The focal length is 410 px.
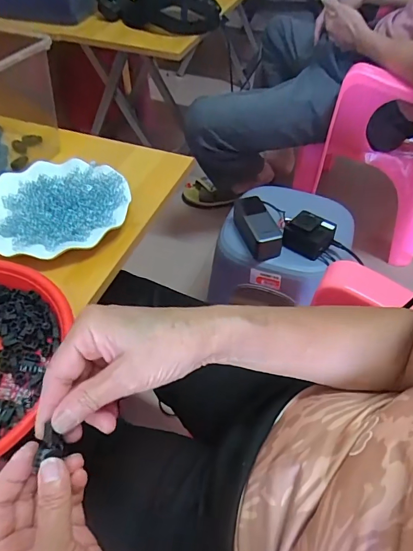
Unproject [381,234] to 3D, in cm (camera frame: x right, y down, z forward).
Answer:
(73.1, -16.7, 166.3)

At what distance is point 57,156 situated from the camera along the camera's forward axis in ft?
2.153

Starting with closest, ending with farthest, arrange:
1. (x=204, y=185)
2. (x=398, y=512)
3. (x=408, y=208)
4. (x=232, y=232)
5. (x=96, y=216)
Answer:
(x=398, y=512), (x=96, y=216), (x=232, y=232), (x=408, y=208), (x=204, y=185)

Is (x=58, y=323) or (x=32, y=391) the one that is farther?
(x=58, y=323)

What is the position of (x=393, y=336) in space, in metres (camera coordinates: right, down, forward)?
(0.162, 0.053, 0.339)

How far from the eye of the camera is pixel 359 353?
33.2 centimetres

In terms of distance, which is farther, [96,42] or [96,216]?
[96,42]

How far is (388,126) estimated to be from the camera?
38.43 inches

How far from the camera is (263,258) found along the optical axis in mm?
770

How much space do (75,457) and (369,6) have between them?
1.309 metres

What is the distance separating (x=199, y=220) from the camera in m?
1.407

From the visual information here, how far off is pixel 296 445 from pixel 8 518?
20.6 centimetres

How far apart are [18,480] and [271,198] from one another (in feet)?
2.453

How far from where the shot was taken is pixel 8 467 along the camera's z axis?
10.15 inches

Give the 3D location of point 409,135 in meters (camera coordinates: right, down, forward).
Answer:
(0.505, -0.344, 1.009)

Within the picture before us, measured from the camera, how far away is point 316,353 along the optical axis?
12.51 inches

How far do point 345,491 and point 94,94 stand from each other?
1.317 meters

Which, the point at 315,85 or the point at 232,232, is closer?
the point at 232,232

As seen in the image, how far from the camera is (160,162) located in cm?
63.4

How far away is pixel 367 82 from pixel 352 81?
0.030 m

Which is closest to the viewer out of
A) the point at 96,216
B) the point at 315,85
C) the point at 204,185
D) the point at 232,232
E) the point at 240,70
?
the point at 96,216

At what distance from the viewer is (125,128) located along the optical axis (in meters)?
1.403

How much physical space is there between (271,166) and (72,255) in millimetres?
995
